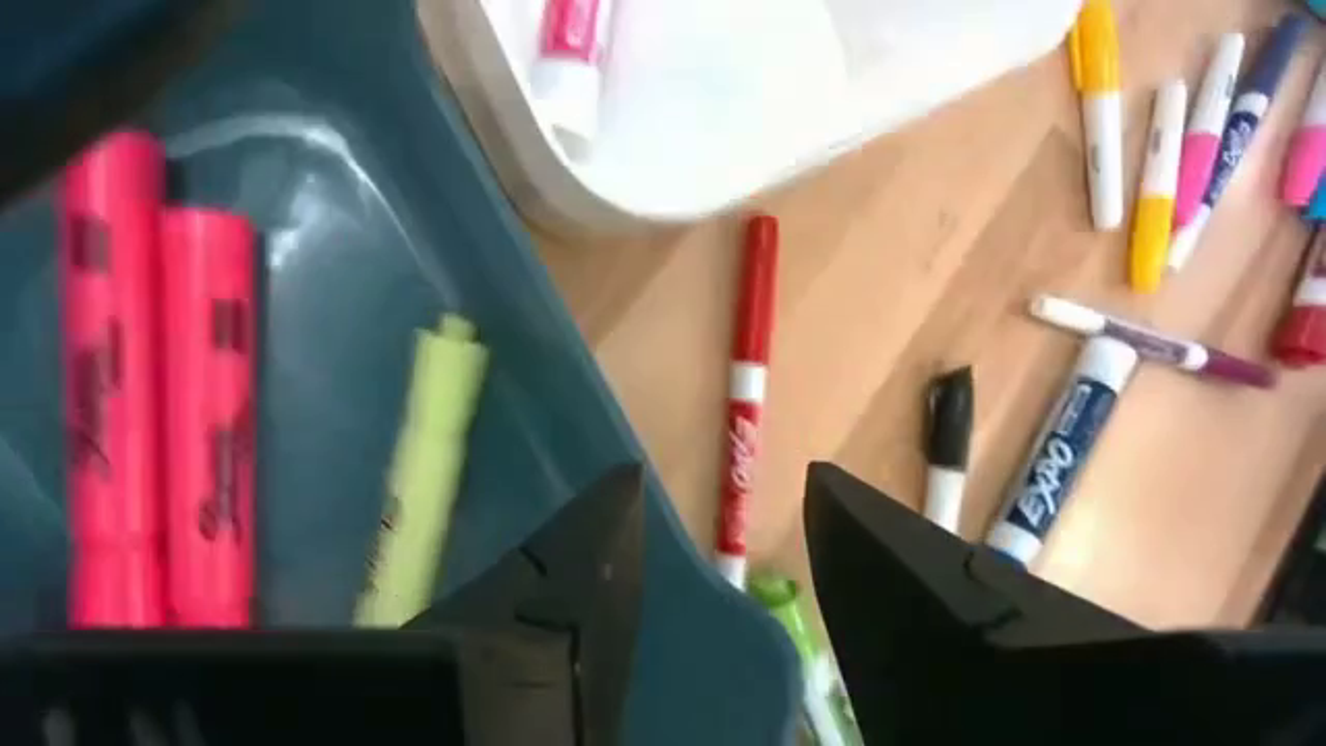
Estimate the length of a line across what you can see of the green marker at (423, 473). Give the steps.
Actual span: about 1.7 cm
Edge pixels: (392, 467), (458, 481)
Span in the image = sqrt((458 - 392)^2 + (481 - 467)^2) = 67 px
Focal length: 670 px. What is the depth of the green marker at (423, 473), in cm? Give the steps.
Depth = focal length * actual span / span in the image = 670 * 1.7 / 67 = 17.0 cm
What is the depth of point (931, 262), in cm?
23.8
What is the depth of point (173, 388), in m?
0.147
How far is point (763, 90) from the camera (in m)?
0.212
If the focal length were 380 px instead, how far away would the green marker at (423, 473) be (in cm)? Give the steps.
Depth = focal length * actual span / span in the image = 380 * 1.7 / 67 = 9.6 cm
